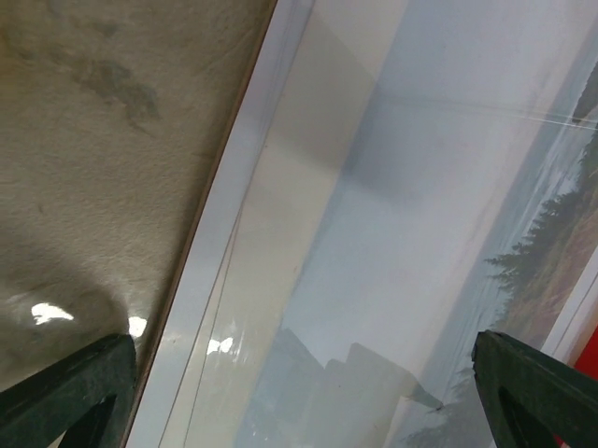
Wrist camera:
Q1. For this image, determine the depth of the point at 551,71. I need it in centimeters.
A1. Approximately 15cm.

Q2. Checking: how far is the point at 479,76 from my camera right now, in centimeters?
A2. Approximately 13cm.

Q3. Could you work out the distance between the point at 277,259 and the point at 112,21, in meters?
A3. Approximately 0.07m.

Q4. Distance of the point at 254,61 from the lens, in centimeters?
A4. Approximately 9cm.

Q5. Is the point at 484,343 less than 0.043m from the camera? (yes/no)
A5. No.

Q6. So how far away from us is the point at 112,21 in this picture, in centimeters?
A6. Approximately 7cm.

